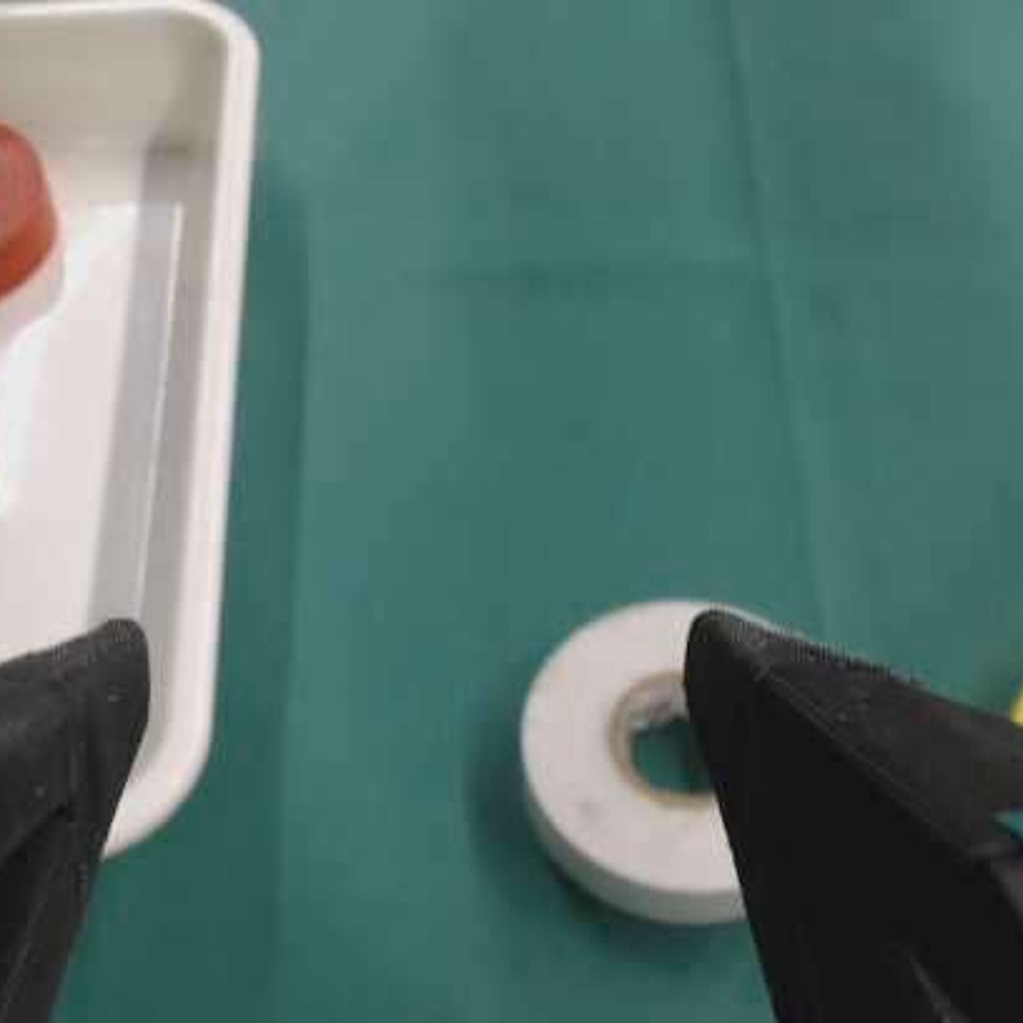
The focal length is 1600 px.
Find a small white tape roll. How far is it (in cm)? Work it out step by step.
Pixel: (640, 846)
Edges: (626, 611), (634, 914)
Apparent size = sqrt((634 - 626)**2 + (914 - 611)**2) = 303 px
Actual size ~ 7.5 cm
Distance = focal length * actual size / apparent size = 1600 * 7.5 / 303 = 39.6 cm
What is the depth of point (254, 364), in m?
0.47
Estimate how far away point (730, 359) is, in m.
0.46
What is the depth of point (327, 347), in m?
0.47
